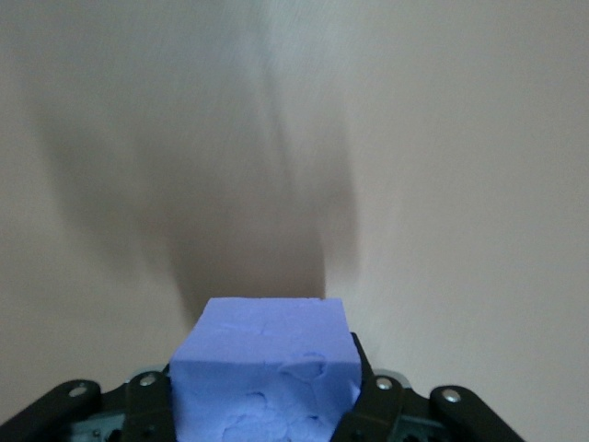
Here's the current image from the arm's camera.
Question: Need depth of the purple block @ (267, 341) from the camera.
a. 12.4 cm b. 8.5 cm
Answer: a

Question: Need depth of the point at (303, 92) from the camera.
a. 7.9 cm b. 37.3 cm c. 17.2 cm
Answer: c

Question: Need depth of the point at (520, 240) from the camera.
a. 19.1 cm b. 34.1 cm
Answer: a

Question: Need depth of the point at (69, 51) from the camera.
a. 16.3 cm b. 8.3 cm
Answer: a

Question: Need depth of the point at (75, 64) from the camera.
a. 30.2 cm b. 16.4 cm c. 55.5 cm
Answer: b

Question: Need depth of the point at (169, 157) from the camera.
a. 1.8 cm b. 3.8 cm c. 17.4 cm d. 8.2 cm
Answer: c

